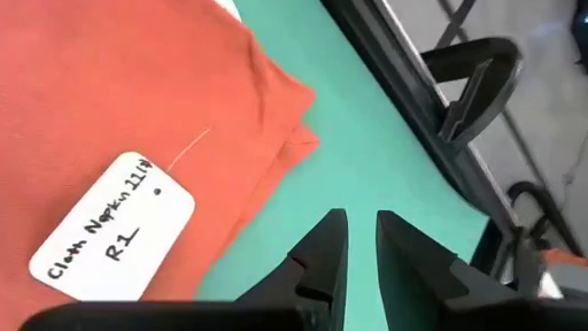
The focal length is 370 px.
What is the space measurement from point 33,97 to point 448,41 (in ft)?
6.369

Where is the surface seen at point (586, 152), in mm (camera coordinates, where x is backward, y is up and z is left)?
(-2818, 106, -2364)

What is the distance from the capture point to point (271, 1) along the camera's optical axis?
0.634ft

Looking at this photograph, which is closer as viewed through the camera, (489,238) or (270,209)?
(270,209)

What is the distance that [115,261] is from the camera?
148 mm

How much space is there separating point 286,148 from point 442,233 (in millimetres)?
130

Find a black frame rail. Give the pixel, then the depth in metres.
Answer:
(414, 81), 0.225 metres

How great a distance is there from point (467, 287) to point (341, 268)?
2.6 cm

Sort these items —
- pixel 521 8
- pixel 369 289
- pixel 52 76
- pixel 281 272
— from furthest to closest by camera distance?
pixel 521 8 → pixel 369 289 → pixel 52 76 → pixel 281 272

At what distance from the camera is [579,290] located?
1.303 metres

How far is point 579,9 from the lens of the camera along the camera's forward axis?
2.672m

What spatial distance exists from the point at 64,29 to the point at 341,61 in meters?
0.133

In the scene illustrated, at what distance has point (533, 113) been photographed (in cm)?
229.8

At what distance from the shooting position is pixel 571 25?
264.8 centimetres

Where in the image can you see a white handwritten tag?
(114, 230)

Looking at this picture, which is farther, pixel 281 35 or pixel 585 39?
pixel 585 39

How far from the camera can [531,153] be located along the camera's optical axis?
227.5 centimetres

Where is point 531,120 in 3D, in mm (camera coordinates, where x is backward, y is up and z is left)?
(-2277, 292, -1528)

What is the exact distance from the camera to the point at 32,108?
14.2 cm
